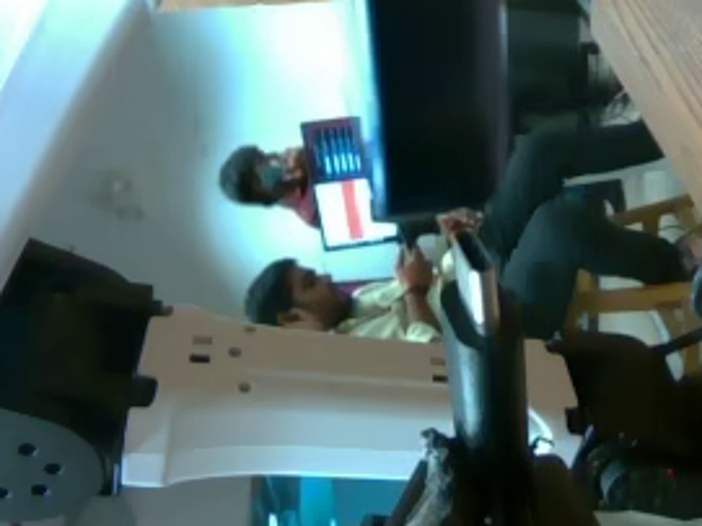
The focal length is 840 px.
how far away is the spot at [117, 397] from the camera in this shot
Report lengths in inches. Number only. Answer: 14.2
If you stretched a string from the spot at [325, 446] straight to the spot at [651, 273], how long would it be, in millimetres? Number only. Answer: 1813
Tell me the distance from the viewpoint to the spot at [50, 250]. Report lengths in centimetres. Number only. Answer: 38.5
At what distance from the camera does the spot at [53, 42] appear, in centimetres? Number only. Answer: 25.6
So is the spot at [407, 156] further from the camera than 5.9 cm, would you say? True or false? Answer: false
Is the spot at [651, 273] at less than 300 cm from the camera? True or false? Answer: true
